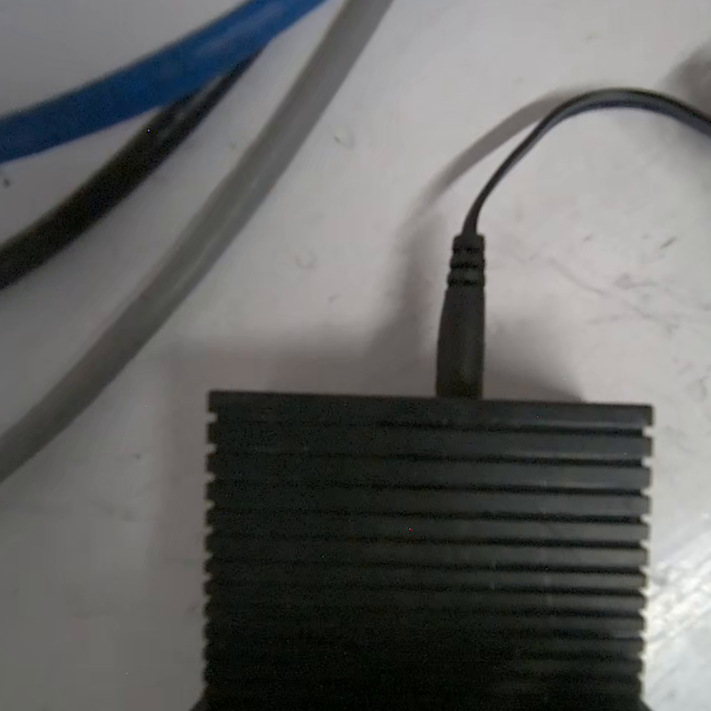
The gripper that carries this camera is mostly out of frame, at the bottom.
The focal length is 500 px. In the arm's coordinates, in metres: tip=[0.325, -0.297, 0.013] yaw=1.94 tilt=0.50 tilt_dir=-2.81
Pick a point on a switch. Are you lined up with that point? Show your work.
Switch: pixel (426, 532)
Where the gripper would land: (411, 698)
Offset right in the image ≈ 0.001 m
Offset up in the image ≈ 0.034 m
Image right, in the arm's axes = (cos(yaw), sin(yaw)) = (cos(1.94), sin(1.94)) = (-0.361, 0.933)
Image up, in the arm's axes = (-sin(yaw), cos(yaw)) = (-0.933, -0.361)
Move = offset right × image right + offset up × image up = 0.001 × (-0.361, 0.933) + 0.034 × (-0.933, -0.361) = (-0.032, -0.011) m
Goal = tip + move = (0.325, -0.297) + (-0.032, -0.011) = (0.293, -0.308) m
Length of the move = √((-0.032)² + (-0.011)²) = 0.034 m
Lined up (within 0.02 m)? 0.034 ≥ 0.02, so no
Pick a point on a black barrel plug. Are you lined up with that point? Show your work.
Black barrel plug: pixel (463, 341)
Where the gripper would land: (411, 698)
Offset right in the image ≈ 0.008 m
Offset up in the image ≈ 0.061 m
Image right, in the arm's axes = (cos(yaw), sin(yaw)) = (cos(1.94), sin(1.94)) = (-0.361, 0.933)
Image up, in the arm's axes = (-sin(yaw), cos(yaw)) = (-0.933, -0.361)
Move = offset right × image right + offset up × image up = 0.008 × (-0.361, 0.933) + 0.061 × (-0.933, -0.361) = (-0.060, -0.015) m
Goal = tip + move = (0.325, -0.297) + (-0.060, -0.015) = (0.265, -0.312) m
Length of the move = √((-0.060)² + (-0.015)²) = 0.062 m
Lined up (within 0.02 m)? 0.062 ≥ 0.02, so no
